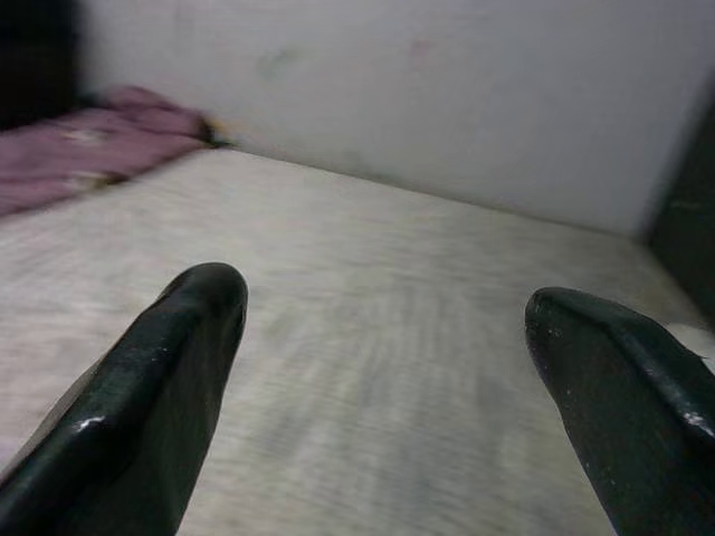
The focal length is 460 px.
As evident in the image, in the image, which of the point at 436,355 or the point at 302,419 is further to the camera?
the point at 436,355

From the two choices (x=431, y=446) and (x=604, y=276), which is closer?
(x=431, y=446)

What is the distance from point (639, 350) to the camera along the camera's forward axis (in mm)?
69

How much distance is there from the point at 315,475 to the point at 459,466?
0.534 ft

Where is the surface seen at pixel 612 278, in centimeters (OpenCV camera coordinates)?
(56.1, 3.0, 99.1)

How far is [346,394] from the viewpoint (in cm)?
57.1

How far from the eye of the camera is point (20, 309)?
2.055 ft

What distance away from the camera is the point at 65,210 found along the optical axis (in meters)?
0.911

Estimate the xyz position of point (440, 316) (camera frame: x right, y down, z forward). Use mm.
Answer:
(139, 87, 765)

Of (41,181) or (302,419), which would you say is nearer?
(302,419)

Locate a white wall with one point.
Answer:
(447, 91)

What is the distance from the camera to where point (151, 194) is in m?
1.036

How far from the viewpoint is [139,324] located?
72 millimetres

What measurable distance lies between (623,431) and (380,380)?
1.804 ft

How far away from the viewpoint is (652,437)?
0.063 m

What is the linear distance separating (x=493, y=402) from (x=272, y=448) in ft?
0.973

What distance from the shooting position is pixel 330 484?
1.500 ft

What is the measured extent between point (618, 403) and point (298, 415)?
49.5 cm
